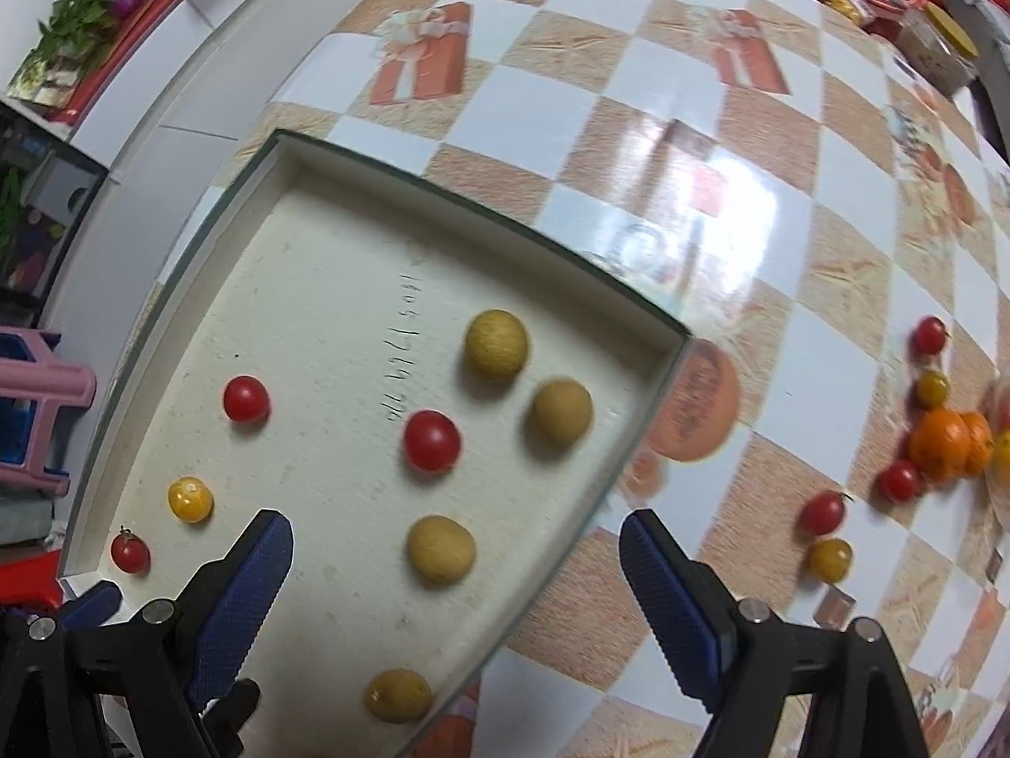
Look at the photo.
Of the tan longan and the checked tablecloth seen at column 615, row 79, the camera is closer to the tan longan.
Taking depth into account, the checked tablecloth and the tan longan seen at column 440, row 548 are 24.7 centimetres apart.
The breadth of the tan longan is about 2.6 centimetres.
